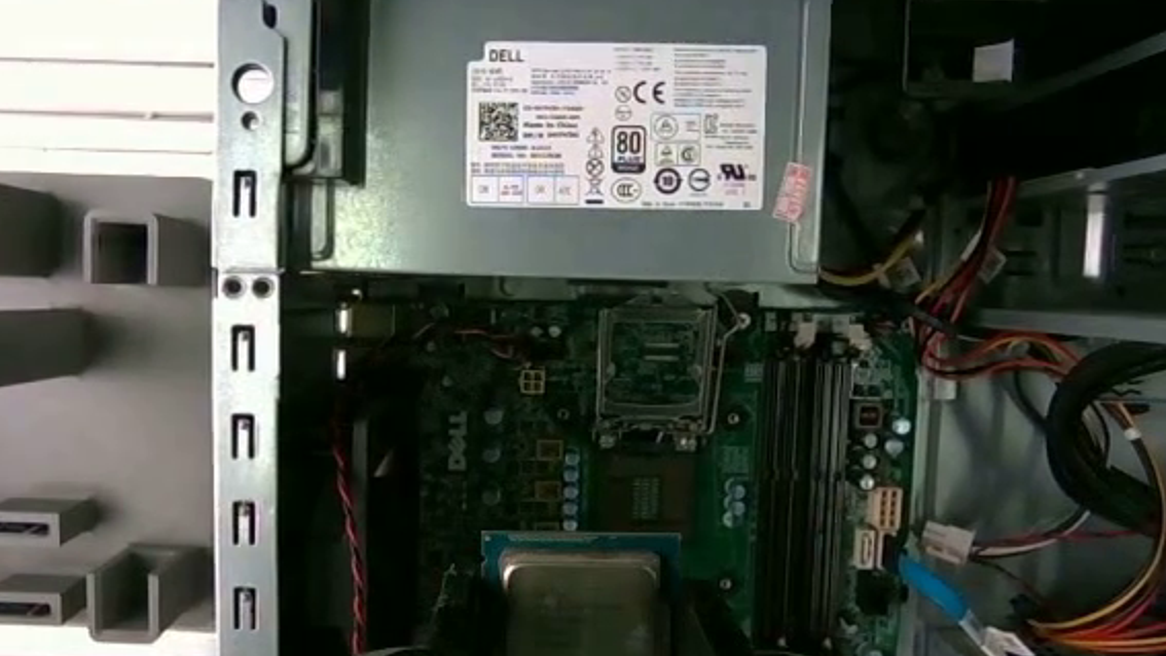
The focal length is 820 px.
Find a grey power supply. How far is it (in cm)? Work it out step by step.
Position in the image: (595, 105)
Edges: (366, 118), (823, 130)
Size in pixels = √((823 − 366)² + (130 − 118)²) = 457 px
Physical size ≈ 11.9 cm
Distance from the camera = focal length × physical size / size in pixels = 820 × 11.9 / 457 = 21.4 cm
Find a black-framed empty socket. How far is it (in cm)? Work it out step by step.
Position in the image: (659, 362)
Edges: (654, 425), (658, 304)
Size in pixels = √((658 − 654)² + (425 − 304)²) = 121 px
Physical size ≈ 5.3 cm
Distance from the camera = focal length × physical size / size in pixels = 820 × 5.3 / 121 = 35.9 cm
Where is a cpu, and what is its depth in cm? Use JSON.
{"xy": [583, 632], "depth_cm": 15.5}
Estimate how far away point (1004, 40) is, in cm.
21.4
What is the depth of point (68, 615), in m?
0.360
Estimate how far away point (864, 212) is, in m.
0.364
